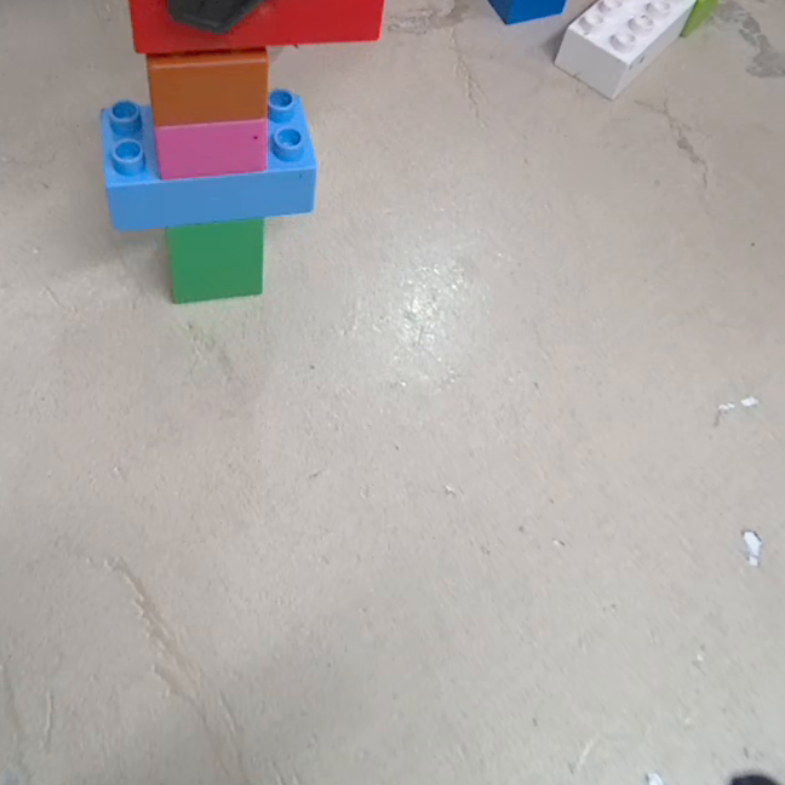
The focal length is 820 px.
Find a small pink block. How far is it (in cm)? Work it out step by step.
Location: (202, 149)
Opposite edges: (155, 153), (266, 145)
Size in the image = √((266 - 155)² + (153 - 145)²) = 111 px
Physical size ≈ 3.1 cm
Distance from the camera = focal length · physical size / size in the image = 820 · 3.1 / 111 = 22.9 cm
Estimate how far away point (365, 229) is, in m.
0.306
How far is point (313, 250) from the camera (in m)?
0.298
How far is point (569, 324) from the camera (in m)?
0.292
